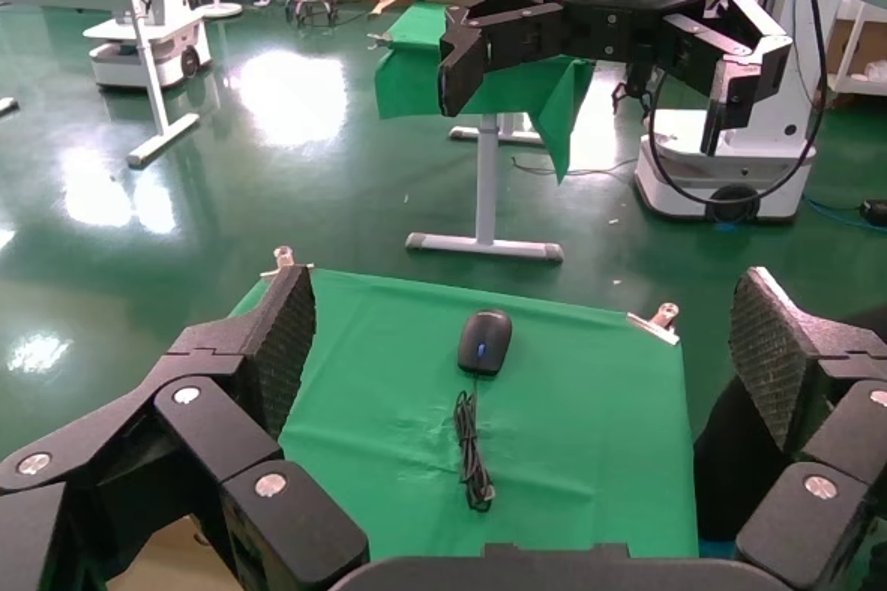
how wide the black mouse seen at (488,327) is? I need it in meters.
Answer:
0.061
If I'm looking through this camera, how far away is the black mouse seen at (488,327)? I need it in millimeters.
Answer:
819
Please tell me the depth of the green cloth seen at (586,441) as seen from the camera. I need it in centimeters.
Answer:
72.0
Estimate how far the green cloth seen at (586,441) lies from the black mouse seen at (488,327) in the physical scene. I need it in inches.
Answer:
7.3
